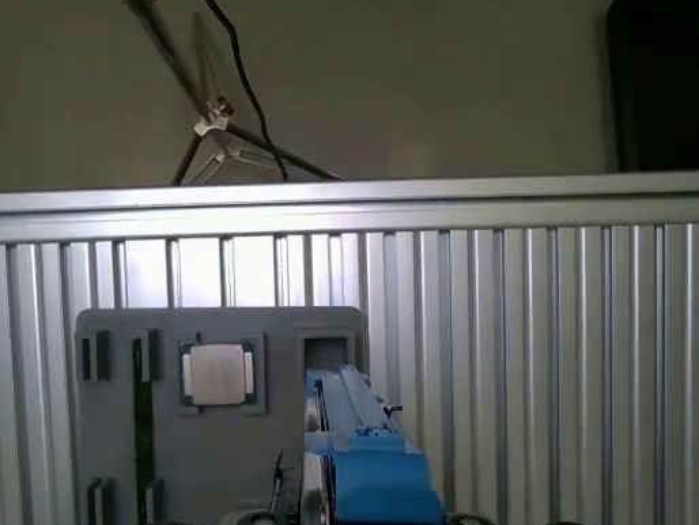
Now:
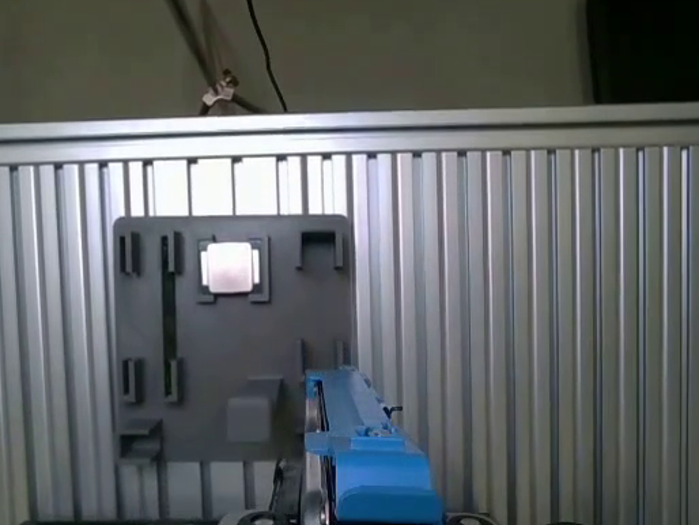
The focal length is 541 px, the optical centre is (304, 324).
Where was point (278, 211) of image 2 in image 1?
[276, 301]
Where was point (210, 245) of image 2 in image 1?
[193, 347]
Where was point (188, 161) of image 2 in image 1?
[167, 240]
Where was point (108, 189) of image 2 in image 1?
[70, 274]
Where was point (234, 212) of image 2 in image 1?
[224, 303]
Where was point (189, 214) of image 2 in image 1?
[169, 305]
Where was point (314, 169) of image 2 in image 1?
[320, 250]
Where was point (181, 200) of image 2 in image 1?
[160, 287]
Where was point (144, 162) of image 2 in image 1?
[114, 241]
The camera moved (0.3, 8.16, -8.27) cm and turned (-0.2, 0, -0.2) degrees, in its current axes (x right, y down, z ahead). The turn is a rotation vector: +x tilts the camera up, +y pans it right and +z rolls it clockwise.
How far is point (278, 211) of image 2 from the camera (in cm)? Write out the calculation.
Match in image 1: (276, 301)
Lens distortion: small
With the camera's turn undone = (276, 301) rotated by (0.2, 0, 0.2) degrees = (276, 299)
Disparity in y = 299 - 211 = 88 px
Pixels from centre = 299 - 324 = -25 px
Depth = (focal length · move down - pixels from centre · move ahead) / disparity = (541 · 8.16 - (-25) · (-8.27)) / 88 = (4414.56 - 206.75) / 88 = 4207.81 / 88 = 47.8 cm
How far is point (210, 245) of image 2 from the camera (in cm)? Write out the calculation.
Match in image 1: (193, 347)
Lens distortion: small
With the camera's turn undone = (193, 347) rotated by (0.2, 0, 0.2) degrees = (193, 345)
Disparity in y = 345 - 245 = 100 px
Pixels from centre = 345 - 324 = 21 px
Depth = (focal length · move down - pixels from centre · move ahead) / disparity = (541 · 8.16 - 21 · (-8.27)) / 100 = (4414.56 - (-173.67)) / 100 = 4588.23 / 100 = 45.9 cm
